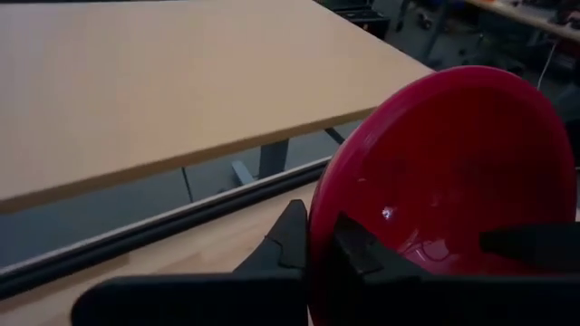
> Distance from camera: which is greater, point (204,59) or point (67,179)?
Point (204,59).
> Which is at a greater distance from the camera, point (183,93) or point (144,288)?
Point (183,93).
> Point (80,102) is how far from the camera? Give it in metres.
0.502 meters.
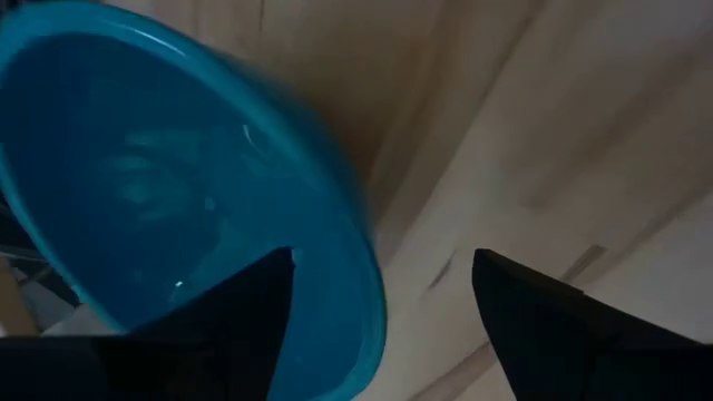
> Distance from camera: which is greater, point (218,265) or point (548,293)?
Point (218,265).
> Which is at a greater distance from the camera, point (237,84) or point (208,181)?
Point (208,181).
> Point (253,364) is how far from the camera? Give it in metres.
0.074 meters.
